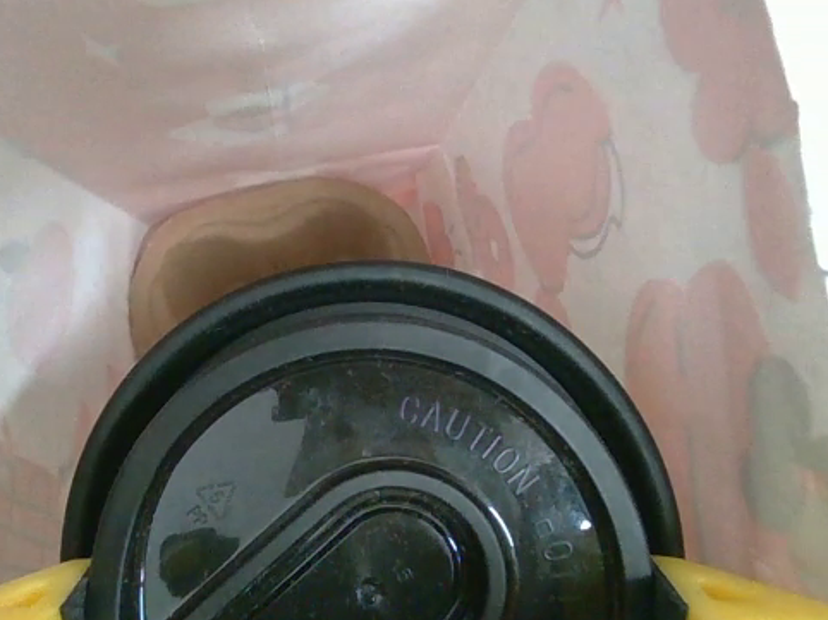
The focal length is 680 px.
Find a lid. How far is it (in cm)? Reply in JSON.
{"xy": [370, 510], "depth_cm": 8.7}
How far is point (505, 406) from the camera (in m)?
0.09
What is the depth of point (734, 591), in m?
0.08
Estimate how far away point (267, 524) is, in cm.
8.8
